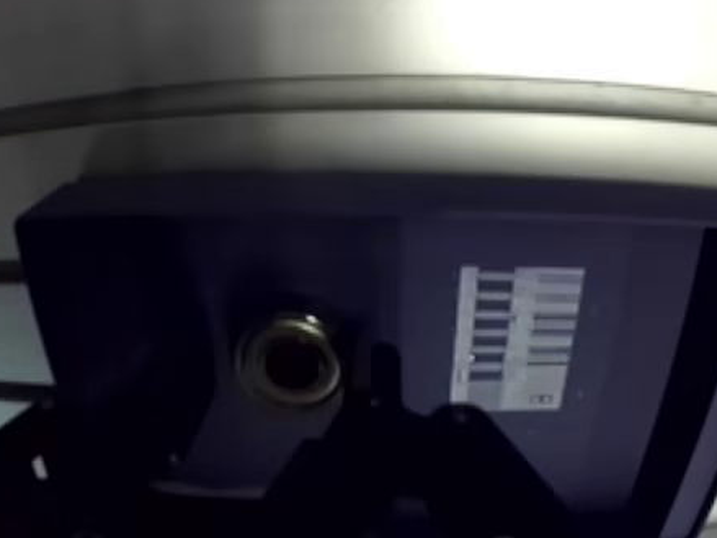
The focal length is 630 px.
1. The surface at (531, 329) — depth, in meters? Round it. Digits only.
0.18
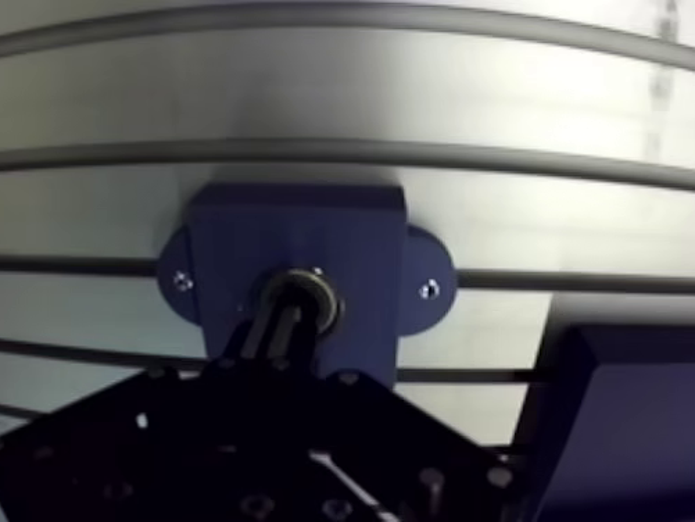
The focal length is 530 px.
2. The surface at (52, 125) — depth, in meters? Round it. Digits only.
0.19
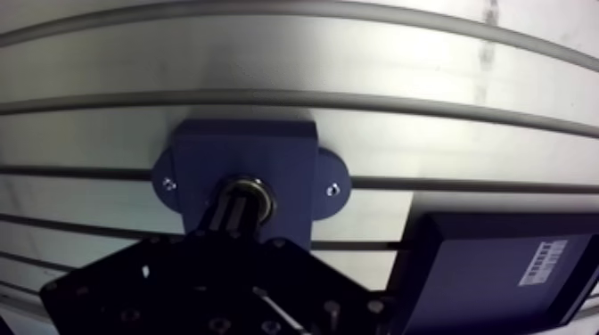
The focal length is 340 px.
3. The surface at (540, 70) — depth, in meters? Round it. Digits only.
0.17
